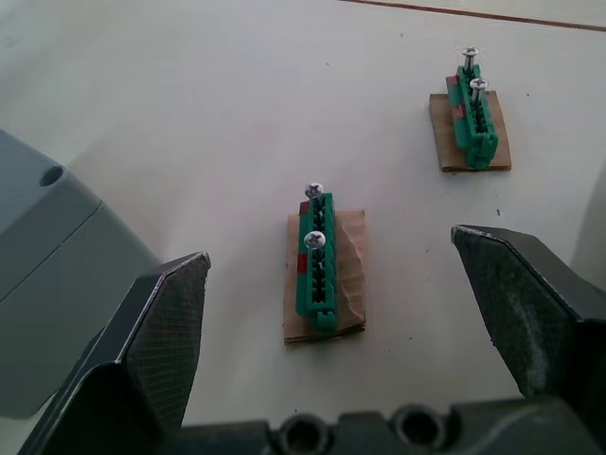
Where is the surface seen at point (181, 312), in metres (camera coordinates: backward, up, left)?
(-0.081, -0.019, 0.027)

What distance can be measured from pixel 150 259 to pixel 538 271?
121 millimetres

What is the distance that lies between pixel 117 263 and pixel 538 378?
0.393ft

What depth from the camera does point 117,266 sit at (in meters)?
0.123

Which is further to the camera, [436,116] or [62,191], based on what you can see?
[436,116]

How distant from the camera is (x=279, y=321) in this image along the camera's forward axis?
125 millimetres

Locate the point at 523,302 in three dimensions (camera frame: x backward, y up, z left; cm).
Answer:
(-7.1, -1.5, -4.2)

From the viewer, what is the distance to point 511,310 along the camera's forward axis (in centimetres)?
7.5

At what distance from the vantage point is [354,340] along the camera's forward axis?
0.116 m

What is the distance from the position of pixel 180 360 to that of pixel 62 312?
0.062 metres

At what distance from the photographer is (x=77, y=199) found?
0.336 feet

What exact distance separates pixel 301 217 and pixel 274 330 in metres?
0.040

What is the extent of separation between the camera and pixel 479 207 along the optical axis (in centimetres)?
13.8

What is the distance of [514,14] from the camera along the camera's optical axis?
0.199m

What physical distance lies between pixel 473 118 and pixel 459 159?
0.054 feet

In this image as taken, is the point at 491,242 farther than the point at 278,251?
No

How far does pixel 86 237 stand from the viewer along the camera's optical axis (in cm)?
10.9

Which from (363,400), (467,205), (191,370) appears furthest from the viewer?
(467,205)

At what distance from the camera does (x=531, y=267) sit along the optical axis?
0.226ft

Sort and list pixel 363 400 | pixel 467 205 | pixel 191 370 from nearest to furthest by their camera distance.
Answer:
1. pixel 191 370
2. pixel 363 400
3. pixel 467 205

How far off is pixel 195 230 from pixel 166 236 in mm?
13

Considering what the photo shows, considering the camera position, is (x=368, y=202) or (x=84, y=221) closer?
(x=84, y=221)

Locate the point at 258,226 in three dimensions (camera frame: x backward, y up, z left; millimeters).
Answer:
(-150, -1, 19)
